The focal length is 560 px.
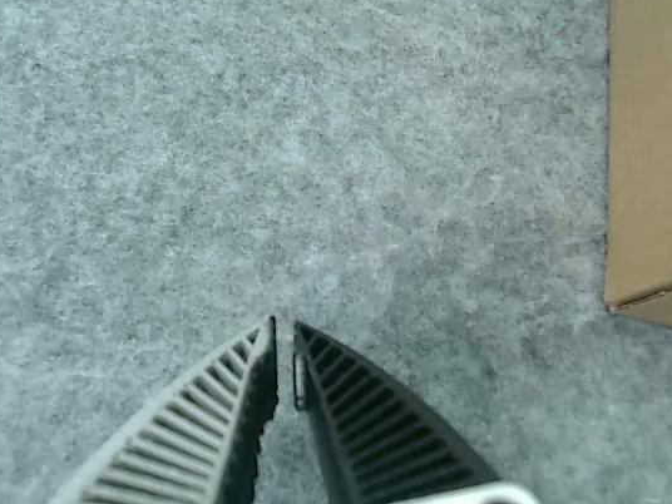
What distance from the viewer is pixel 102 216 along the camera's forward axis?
17.1 cm

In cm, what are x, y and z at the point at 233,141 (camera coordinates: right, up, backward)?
(-3.3, 3.6, -18.5)

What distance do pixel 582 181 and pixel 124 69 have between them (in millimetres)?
160

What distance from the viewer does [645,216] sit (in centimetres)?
18.0

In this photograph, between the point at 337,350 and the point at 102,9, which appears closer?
the point at 337,350

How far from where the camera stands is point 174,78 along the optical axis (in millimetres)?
189

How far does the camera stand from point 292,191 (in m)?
0.18

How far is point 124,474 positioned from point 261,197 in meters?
0.11

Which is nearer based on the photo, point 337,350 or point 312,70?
point 337,350

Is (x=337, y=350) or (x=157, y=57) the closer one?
(x=337, y=350)

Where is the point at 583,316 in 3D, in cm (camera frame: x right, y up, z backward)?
(8.0, -2.1, -18.3)

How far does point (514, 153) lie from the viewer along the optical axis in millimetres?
199

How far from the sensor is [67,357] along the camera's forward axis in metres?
0.16

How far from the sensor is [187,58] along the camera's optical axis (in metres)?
0.19

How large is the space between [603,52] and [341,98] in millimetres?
108

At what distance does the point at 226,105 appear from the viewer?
0.19m

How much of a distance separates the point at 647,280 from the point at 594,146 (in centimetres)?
5.8

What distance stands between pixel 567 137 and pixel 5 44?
19.2cm

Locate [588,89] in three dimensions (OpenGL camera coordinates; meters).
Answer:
(0.095, 0.061, -0.214)

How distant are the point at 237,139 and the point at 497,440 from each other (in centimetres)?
12.3

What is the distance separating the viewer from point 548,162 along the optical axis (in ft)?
0.66
